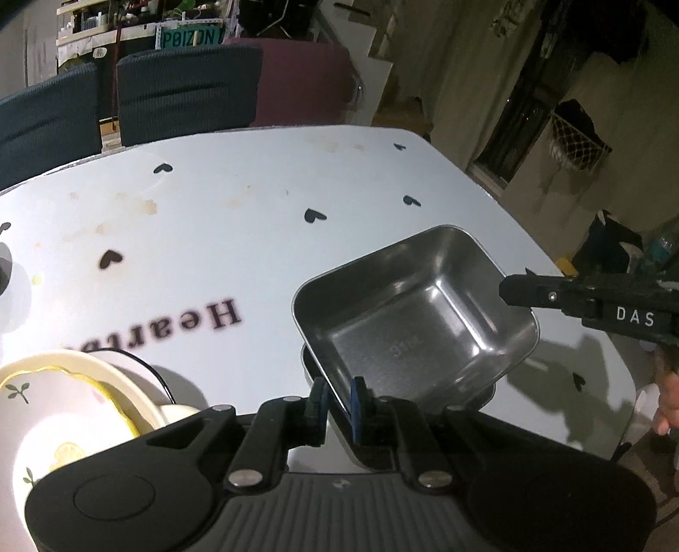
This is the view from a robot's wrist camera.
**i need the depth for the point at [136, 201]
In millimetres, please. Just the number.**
314

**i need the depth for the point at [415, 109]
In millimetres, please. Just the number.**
2482

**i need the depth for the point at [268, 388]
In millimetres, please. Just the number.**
219

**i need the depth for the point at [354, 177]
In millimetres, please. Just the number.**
443

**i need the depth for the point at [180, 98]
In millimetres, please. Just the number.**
641

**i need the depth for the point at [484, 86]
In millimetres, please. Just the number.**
1969

